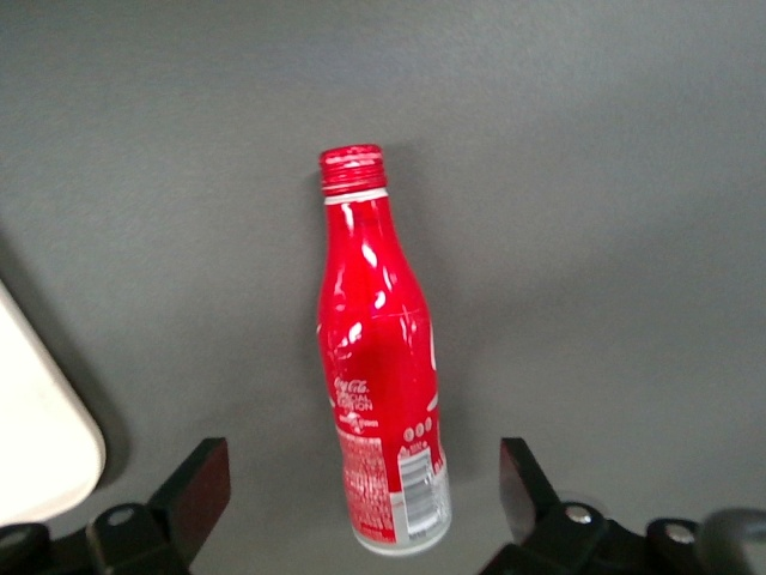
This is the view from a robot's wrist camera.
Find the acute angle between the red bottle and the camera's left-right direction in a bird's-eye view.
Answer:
Approx. 82°
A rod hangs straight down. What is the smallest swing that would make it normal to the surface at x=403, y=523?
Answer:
Approx. 3°
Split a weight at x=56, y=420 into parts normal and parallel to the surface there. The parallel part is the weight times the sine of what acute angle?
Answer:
Approx. 1°
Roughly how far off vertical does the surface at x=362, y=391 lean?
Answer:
Approx. 73°
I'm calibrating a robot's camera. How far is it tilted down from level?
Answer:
Approx. 77°
